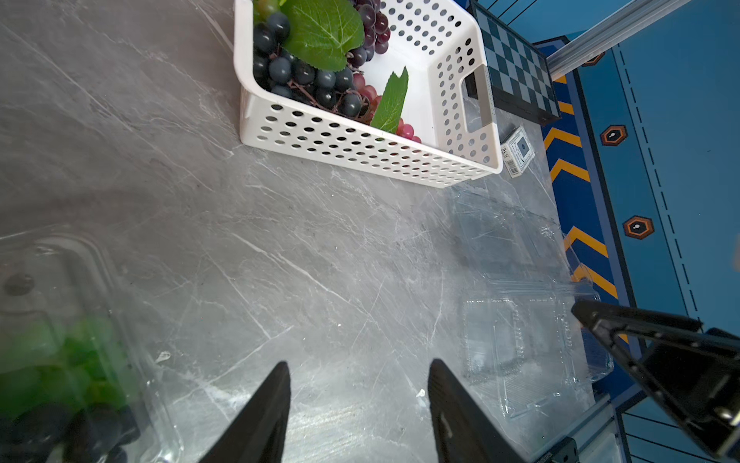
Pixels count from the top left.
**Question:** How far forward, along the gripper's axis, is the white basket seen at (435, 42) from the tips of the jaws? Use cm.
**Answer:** That'd be 38.0 centimeters.

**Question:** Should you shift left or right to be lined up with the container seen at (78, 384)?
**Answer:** Left, that's it.

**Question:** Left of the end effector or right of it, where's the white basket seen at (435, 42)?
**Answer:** I'd say right.

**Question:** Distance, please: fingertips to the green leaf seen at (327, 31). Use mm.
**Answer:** 247 millimeters, roughly.

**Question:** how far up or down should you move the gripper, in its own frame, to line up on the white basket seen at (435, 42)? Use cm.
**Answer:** It's 14.2 centimeters up in the gripper's frame.

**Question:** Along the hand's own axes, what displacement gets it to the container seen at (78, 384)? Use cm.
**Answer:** Move 16.7 centimeters left, 5.8 centimeters down and 3.5 centimeters forward.

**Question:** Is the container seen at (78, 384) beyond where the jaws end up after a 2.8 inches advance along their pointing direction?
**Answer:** Nope

